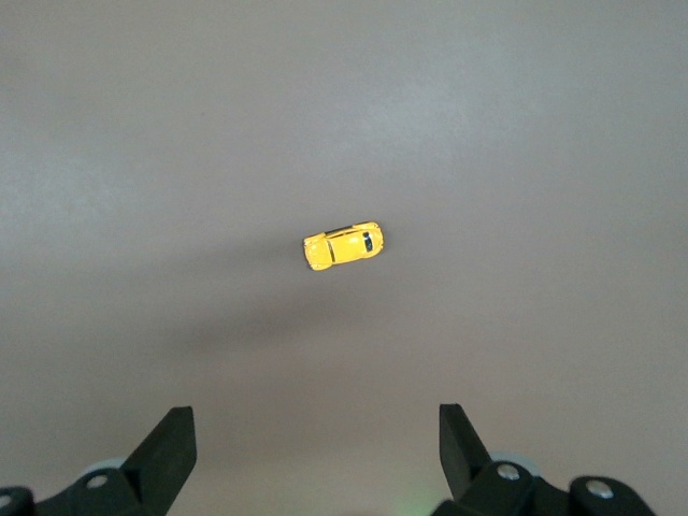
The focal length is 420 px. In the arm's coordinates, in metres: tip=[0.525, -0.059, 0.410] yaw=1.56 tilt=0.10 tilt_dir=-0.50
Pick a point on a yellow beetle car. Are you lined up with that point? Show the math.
Yellow beetle car: at (355, 242)
Spot straight below the gripper: (348, 244)
Gap right in the image ≈ 0.009 m
Gap up in the image ≈ 0.003 m
Image right, in the arm's axes = (cos(yaw), sin(yaw)) = (cos(1.56), sin(1.56)) = (0.011, 1.000)
Image up, in the arm's axes = (-sin(yaw), cos(yaw)) = (-1.000, 0.011)
Move = gap right × image right + gap up × image up = 0.009 × (0.011, 1.000) + 0.003 × (-1.000, 0.011) = (-0.003, 0.009) m
Goal = tip + move = (0.525, -0.059) + (-0.003, 0.009) = (0.522, -0.050) m
Distance to move = √((-0.003)² + 0.009²) = 0.009 m
Lined up (within 0.02 m)? 0.009 < 0.02, so yes
